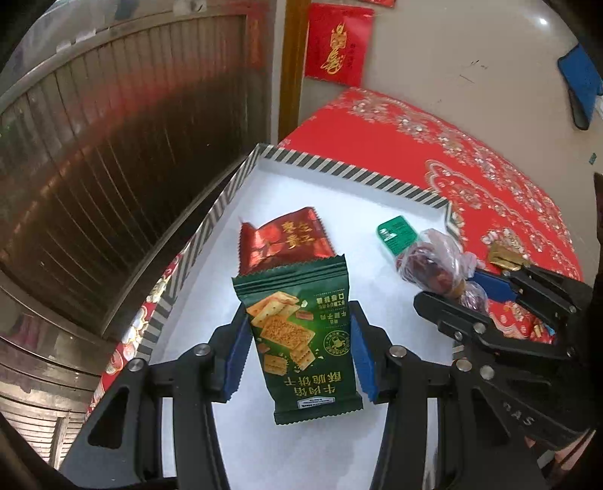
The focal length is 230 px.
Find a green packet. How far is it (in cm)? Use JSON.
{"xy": [296, 305], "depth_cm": 10.3}
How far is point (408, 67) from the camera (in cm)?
42.2
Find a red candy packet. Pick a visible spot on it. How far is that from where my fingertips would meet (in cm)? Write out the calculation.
Where the fingertips would meet: pixel (298, 309), depth ≈ 13.1 cm
Red candy packet: pixel (296, 237), depth ≈ 18.6 cm
Ahead = object depth − fingertip depth = 18.6 − 13.1 = 5.5 cm
Right of the fingertips ≈ -0.2 cm
Down from the fingertips ≈ -4.4 cm
Distance = √(ahead² + right² + down²) = √(5.5² + (-0.2)² + (-4.4)²) = 7.0 cm
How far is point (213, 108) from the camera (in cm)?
40.1
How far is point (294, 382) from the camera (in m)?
0.105
